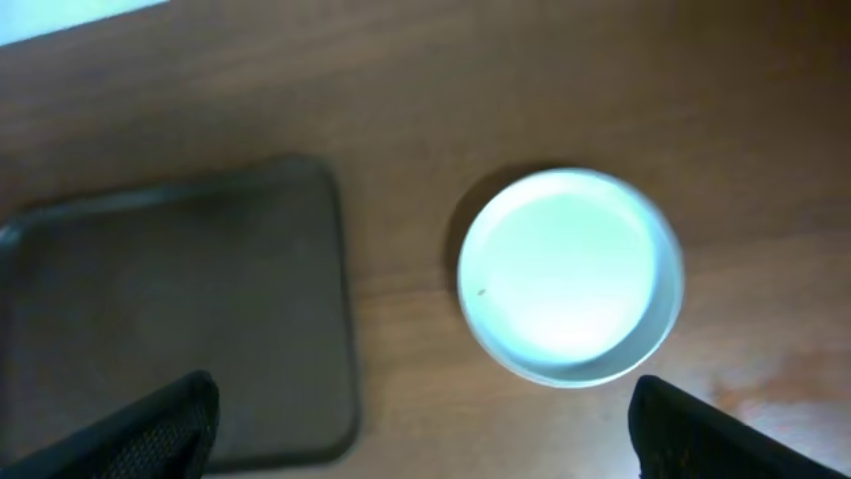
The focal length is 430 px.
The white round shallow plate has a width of 19 centimetres.
